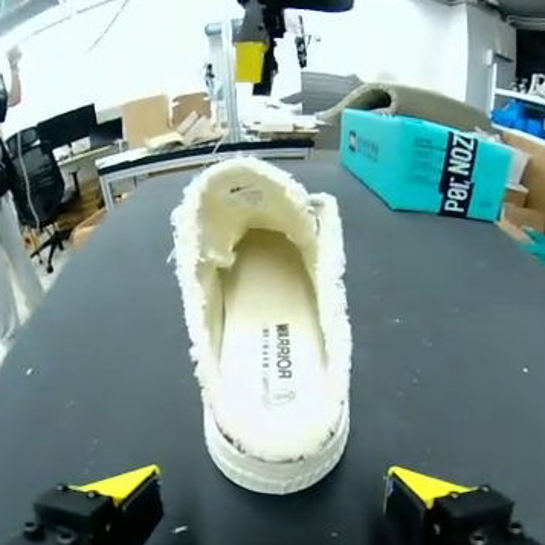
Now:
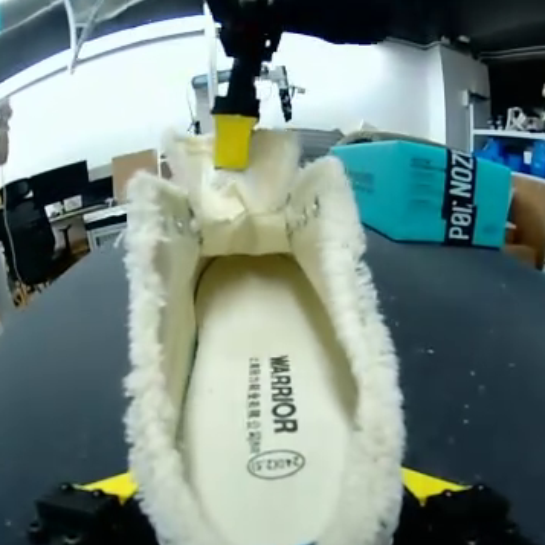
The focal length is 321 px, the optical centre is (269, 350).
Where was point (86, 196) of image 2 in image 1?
[94, 137]
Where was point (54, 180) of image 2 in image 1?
[62, 126]
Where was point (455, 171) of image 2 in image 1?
[455, 151]
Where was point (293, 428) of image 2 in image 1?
[289, 375]
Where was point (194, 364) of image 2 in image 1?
[226, 326]
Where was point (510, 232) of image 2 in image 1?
[522, 196]
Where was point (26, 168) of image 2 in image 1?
[33, 114]
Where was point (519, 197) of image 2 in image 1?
[534, 163]
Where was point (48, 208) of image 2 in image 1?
[56, 152]
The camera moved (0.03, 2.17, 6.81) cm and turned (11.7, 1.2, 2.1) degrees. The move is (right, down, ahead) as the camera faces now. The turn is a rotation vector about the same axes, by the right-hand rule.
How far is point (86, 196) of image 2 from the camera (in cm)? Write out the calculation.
Match in image 1: (94, 137)
Lens distortion: too large to triangulate
Depth by eye ≈ 241.0 cm
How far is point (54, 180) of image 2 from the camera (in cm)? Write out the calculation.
Match in image 1: (62, 126)
Lens distortion: too large to triangulate
Depth by eye ≈ 214.1 cm
